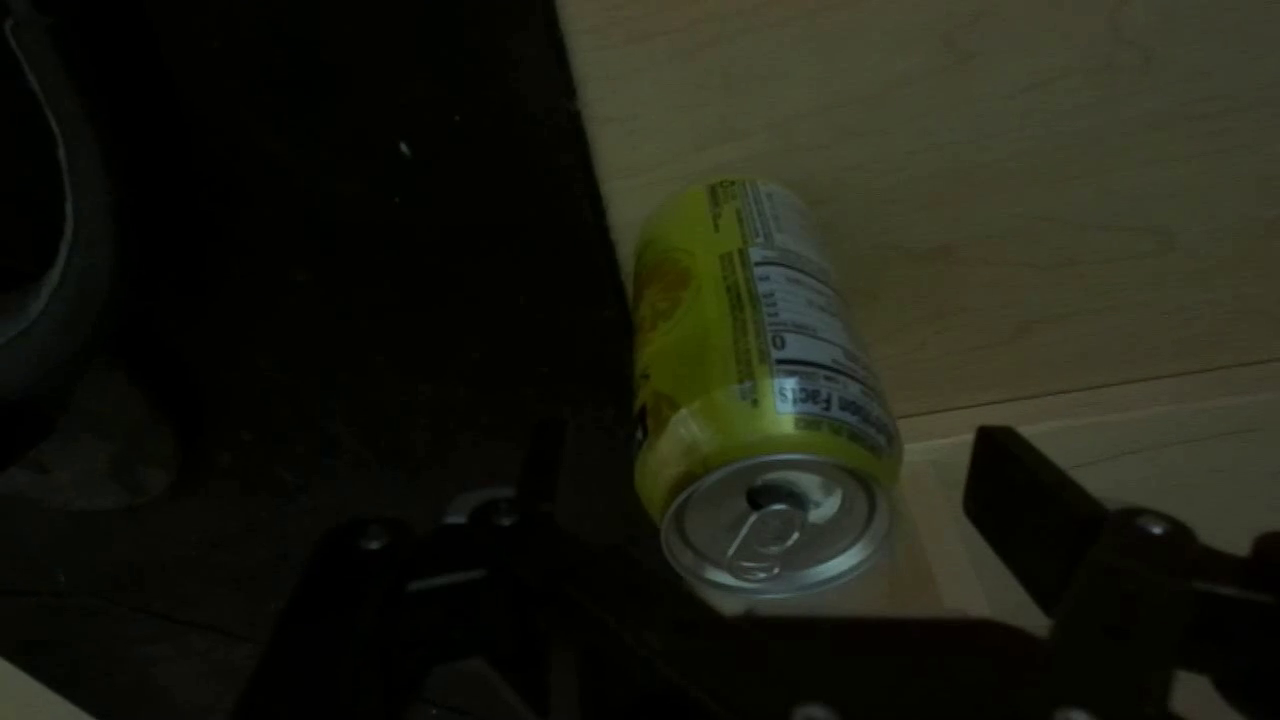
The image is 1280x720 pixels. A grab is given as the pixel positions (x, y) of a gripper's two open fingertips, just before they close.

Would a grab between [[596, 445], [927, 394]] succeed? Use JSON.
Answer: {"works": true}

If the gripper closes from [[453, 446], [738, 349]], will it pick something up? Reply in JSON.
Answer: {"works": false, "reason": "finger_hits_object"}

